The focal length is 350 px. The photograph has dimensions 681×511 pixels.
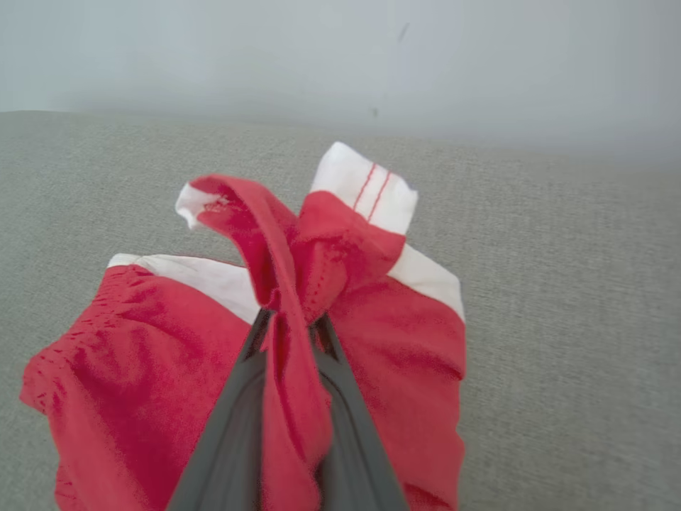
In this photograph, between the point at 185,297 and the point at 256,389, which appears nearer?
the point at 256,389

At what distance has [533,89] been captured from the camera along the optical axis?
1.124 feet

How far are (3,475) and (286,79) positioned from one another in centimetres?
42.0

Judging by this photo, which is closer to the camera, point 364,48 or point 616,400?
point 616,400

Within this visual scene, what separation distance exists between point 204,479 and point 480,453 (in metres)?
0.135

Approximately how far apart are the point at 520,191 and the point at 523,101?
17.7cm

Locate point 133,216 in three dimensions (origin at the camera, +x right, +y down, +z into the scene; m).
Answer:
(-0.147, -0.028, 0.232)

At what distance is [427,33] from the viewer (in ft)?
1.059

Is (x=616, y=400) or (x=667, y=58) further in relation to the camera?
(x=667, y=58)

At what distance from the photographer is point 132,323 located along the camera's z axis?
0.484 feet

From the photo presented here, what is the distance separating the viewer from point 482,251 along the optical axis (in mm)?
204

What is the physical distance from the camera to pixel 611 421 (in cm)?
15.7

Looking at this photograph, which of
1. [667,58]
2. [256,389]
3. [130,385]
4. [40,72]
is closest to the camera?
[256,389]

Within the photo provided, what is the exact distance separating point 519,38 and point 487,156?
0.139 metres

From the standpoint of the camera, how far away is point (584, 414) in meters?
0.158

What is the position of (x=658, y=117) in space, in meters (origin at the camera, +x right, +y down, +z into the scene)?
(0.280, -0.122, 0.332)

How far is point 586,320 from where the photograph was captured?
0.591 ft

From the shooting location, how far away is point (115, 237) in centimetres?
22.3

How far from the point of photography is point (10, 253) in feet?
0.736

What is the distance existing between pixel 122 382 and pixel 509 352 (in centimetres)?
17.4

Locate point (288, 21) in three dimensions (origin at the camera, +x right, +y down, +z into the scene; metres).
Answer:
(-0.052, -0.234, 0.342)

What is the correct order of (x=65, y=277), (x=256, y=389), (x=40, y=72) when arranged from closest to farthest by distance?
(x=256, y=389) → (x=65, y=277) → (x=40, y=72)

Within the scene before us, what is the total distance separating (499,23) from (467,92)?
0.223 feet
